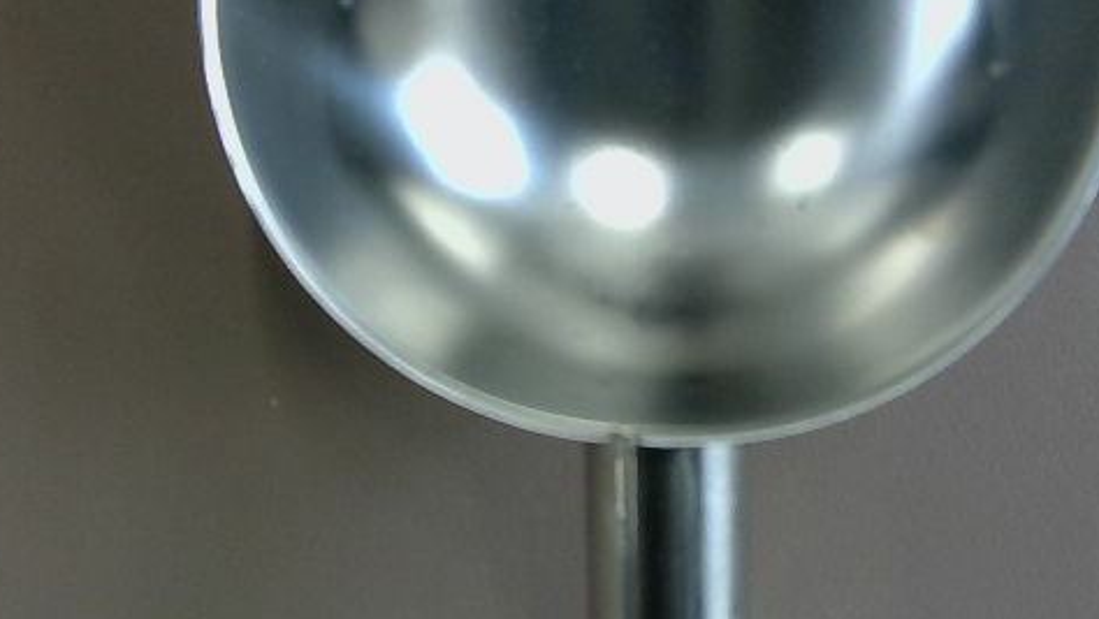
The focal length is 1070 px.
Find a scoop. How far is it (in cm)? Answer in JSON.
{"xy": [675, 12], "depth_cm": 13.2}
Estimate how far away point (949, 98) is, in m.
0.12
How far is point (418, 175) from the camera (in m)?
0.13
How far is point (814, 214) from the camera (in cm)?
12.5
